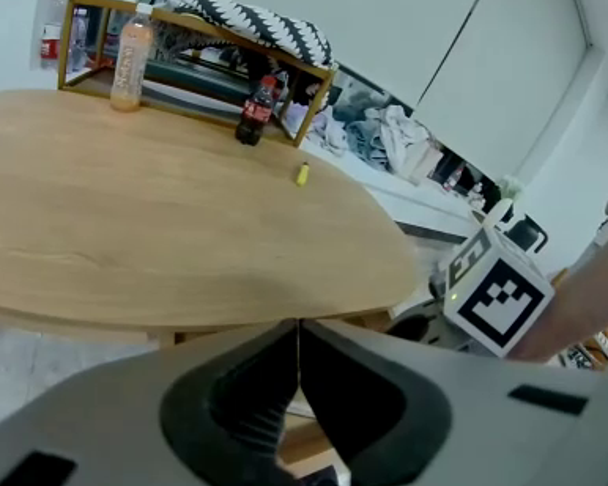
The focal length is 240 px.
1. Camera distance of the point at (x=479, y=62), in inches?
40.1
2. Give a pixel on the orange bottle, and its distance along the optical axis in inches. If something is missing from the image, reply N/A.
(x=126, y=62), 12.2 inches
